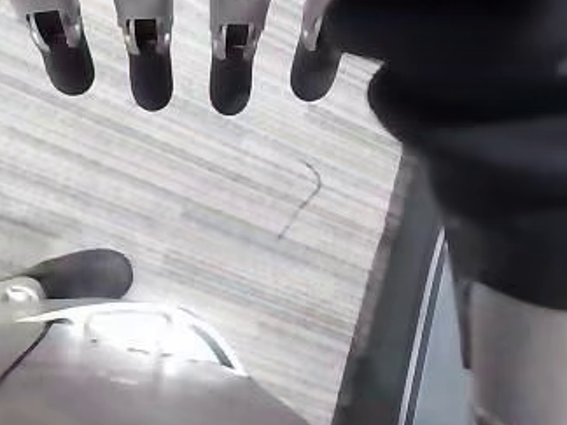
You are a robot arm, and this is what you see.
[request] Depth-wise, pixel (401, 174) or pixel (70, 154): which comes first?
[reply] Pixel (70, 154)
[request] Q: distance between pixel (93, 9) and pixel (53, 7)? A rough figure will do. Spell it out.
[reply] Fifty-two centimetres
[request] If I'm looking through this camera, how far away is pixel (161, 264)? A rough figure will do. Spell it out.
[reply] Fifty-eight centimetres
[request] Verify: pixel (263, 153) has smaller depth from the camera than pixel (53, 7). Write 1 for yes and 0 for no.
[reply] 0
[request] So how far away from us is pixel (93, 9) in this picture? A rough figure will do. Spell it out.
[reply] Fifty-nine centimetres
[request] How far is pixel (167, 252) from me, looking through this camera? A rough figure will do. Spell it out.
[reply] Fifty-nine centimetres
